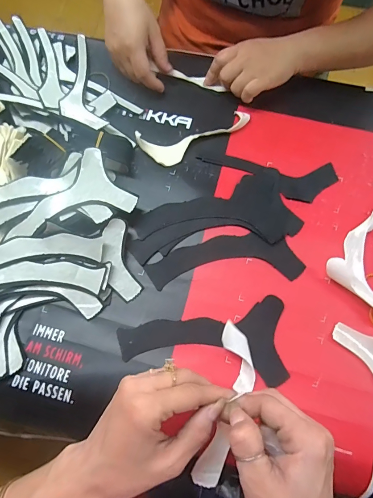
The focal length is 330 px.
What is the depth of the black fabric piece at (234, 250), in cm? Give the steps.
Edge pixels: (144, 267), (297, 256)
True size ~ 18.8 cm
Size in the image = sqrt((297 - 144)**2 + (267 - 256)**2) = 153 px
Distance from the camera = focal length * true size / size in the image = 330 * 18.8 / 153 = 40.5 cm
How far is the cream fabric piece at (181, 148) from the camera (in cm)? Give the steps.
Edge pixels: (136, 143), (249, 120)
True size ~ 15.9 cm
Size in the image = sqrt((249 - 136)**2 + (143 - 120)**2) = 115 px
Distance from the camera = focal length * true size / size in the image = 330 * 15.9 / 115 = 45.6 cm
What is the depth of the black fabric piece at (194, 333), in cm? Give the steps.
Edge pixels: (116, 331), (279, 319)
True size ~ 18.2 cm
Size in the image = sqrt((279 - 116)**2 + (331 - 319)**2) = 163 px
Distance from the camera = focal length * true size / size in the image = 330 * 18.2 / 163 = 36.8 cm
